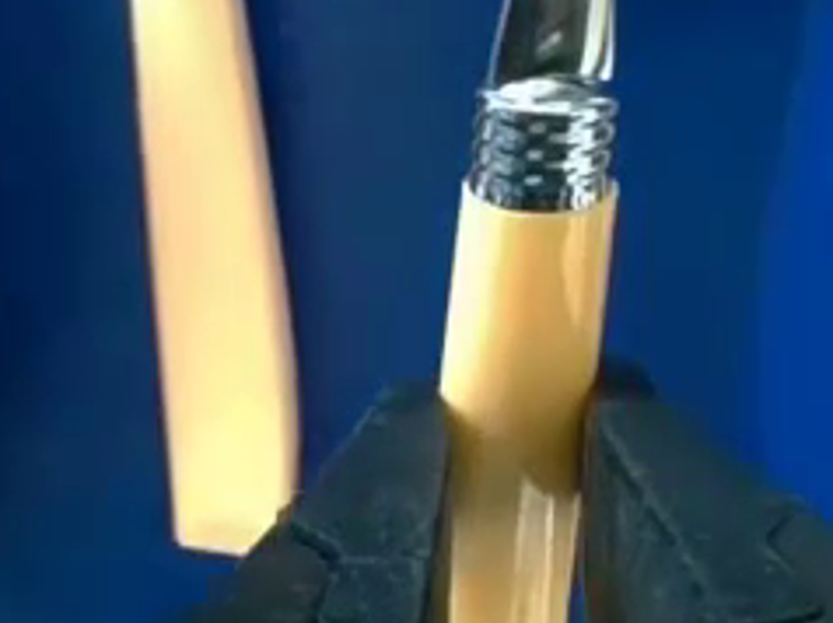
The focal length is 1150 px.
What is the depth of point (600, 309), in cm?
9.9
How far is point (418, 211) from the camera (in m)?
0.16
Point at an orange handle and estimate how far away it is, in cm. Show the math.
Pixel: (208, 183)
Endpoints: (144, 201), (270, 190)
Apparent size = sqrt((270 - 144)**2 + (201 - 190)**2) = 126 px
Physical size ~ 1.7 cm
Depth = focal length * physical size / apparent size = 1150 * 1.7 / 126 = 15.5 cm
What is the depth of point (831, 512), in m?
0.16
